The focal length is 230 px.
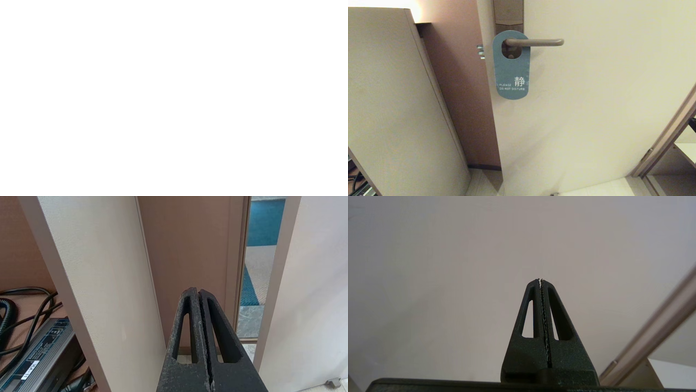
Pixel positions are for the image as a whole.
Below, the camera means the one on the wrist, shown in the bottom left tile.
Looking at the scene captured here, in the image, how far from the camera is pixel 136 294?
0.555 metres

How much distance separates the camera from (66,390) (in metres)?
0.407

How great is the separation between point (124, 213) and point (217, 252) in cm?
34.4

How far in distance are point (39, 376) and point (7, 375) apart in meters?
0.065

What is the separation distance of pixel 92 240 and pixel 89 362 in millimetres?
187

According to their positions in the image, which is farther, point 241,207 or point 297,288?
point 241,207

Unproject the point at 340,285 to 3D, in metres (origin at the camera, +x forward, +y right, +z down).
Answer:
(0.547, 0.416, -0.022)

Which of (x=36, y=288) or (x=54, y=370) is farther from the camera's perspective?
(x=36, y=288)

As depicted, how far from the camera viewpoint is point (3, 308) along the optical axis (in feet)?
2.122

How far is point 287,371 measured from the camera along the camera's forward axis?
696mm

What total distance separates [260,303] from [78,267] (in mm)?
1149

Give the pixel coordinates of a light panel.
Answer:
(93, 262)

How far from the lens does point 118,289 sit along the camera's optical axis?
43.8 centimetres

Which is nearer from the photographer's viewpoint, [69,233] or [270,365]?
[69,233]

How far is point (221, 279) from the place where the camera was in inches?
31.48

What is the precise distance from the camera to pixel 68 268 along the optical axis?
27.7 cm

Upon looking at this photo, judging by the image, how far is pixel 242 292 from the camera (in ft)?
4.413

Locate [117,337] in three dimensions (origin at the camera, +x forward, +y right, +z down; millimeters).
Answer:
(412, -105, 80)
